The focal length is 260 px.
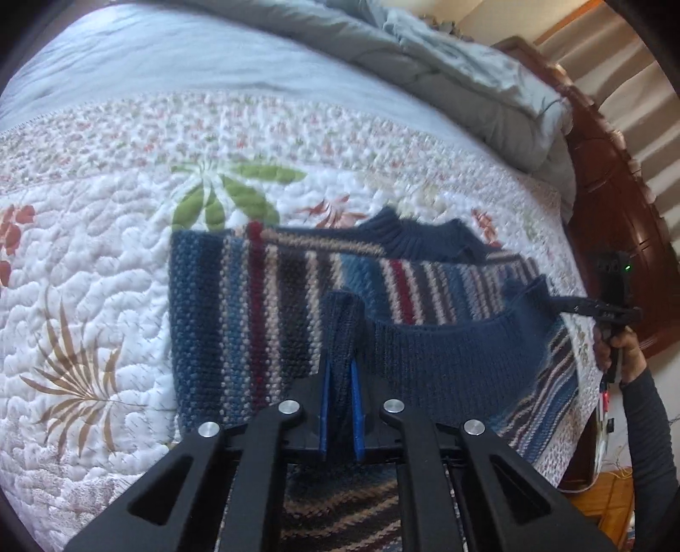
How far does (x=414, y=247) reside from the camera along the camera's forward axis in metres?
0.231

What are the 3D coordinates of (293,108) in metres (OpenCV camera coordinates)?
(-0.064, -0.245, 0.291)

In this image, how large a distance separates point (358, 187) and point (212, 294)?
0.200 meters

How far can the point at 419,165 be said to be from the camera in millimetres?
353

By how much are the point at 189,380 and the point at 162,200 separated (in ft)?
0.475

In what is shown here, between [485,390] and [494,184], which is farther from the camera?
[494,184]

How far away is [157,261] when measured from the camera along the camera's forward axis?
14.8cm

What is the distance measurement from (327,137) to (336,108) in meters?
0.103

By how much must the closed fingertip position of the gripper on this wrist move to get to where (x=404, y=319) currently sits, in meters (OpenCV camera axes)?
(0.046, -0.013, 0.047)

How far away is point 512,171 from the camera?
0.588 m

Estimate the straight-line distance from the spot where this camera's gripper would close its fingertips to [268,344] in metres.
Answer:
0.037

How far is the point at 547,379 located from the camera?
262 millimetres

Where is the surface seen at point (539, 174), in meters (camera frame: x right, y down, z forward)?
(0.669, -0.380, 0.618)

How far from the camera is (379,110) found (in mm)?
393

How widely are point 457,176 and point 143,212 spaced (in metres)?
0.456

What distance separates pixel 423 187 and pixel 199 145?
0.285 meters

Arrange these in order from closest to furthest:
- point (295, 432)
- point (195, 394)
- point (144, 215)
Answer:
point (295, 432) < point (195, 394) < point (144, 215)

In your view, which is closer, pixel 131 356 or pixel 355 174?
pixel 131 356

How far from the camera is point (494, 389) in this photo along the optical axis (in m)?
0.188

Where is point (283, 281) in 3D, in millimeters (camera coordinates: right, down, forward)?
(-33, -4, 150)

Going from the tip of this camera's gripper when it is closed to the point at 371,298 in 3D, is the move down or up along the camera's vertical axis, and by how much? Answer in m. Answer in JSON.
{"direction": "up", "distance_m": 0.028}

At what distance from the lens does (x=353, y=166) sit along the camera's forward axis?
0.927ft

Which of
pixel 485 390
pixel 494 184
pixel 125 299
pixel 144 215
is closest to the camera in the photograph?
pixel 125 299

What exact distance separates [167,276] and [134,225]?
0.053m

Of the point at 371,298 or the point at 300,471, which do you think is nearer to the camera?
the point at 300,471

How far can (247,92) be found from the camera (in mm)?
272

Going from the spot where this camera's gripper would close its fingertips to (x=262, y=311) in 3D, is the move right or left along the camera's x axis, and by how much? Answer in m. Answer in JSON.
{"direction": "left", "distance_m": 0.042}
